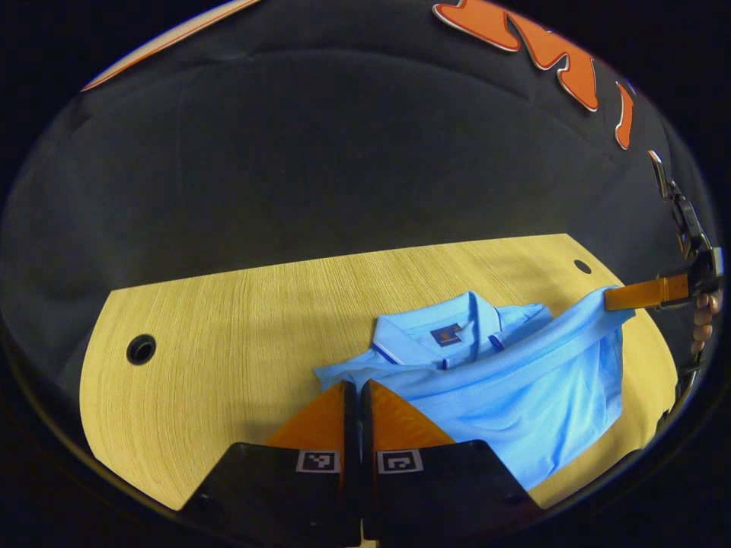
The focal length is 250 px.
Relative to the camera, the point at (277, 198) sits at a depth of 242 mm.
The distance between the lens and the point at (179, 273) is 272 mm.
From the viewpoint of this photo, the point at (314, 334) is 273 mm away.
From the lens, the point at (161, 203) is about 184 mm away.
The picture puts the point at (416, 231) at a depth of 354 mm.
The distance from the camera to the point at (509, 122) is 227 mm.
